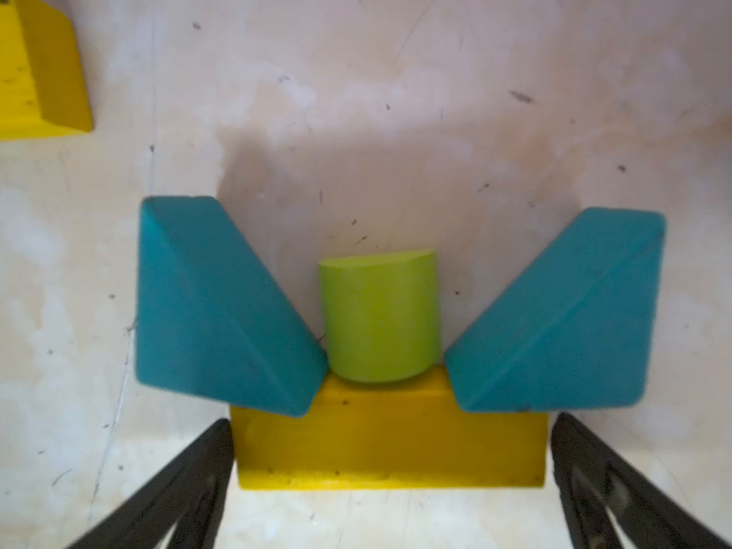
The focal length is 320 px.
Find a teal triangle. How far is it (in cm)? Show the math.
Location: (226, 343)
Edges: (229, 402), (235, 227)
Apparent size = sqrt((235 - 229)^2 + (402 - 227)^2) = 175 px
Real size ≈ 4.4 cm
Distance = focal length * real size / apparent size = 320 * 4.4 / 175 = 8.0 cm
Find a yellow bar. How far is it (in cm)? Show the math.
Location: (382, 436)
Edges: (232, 429), (547, 425)
Apparent size = sqrt((547 - 232)^2 + (429 - 425)^2) = 315 px
Real size ≈ 8.9 cm
Distance = focal length * real size / apparent size = 320 * 8.9 / 315 = 9.0 cm
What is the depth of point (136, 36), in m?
0.092
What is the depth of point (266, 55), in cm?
9.1
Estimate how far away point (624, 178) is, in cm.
9.3
